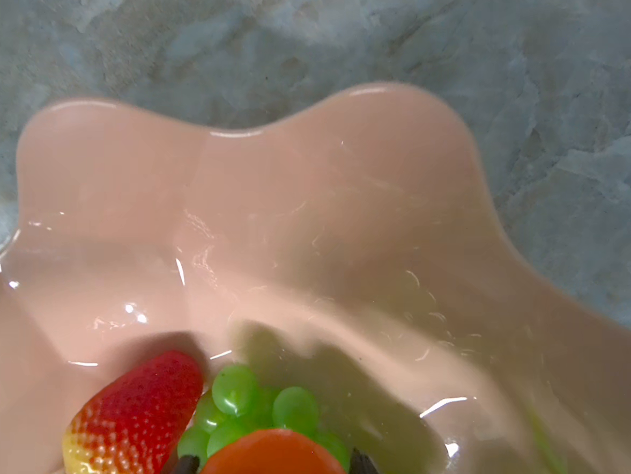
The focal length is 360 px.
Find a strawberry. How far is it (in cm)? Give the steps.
Position in the image: (124, 430)
Opposite edges: (93, 397), (171, 452)
Size in pixels = sqrt((171 - 93)**2 + (452 - 397)**2) = 95 px
True size ~ 3.6 cm
Depth = focal length * true size / size in pixels = 360 * 3.6 / 95 = 13.6 cm
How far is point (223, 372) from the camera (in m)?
0.142
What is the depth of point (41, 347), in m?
0.152
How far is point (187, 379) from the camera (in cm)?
14.9
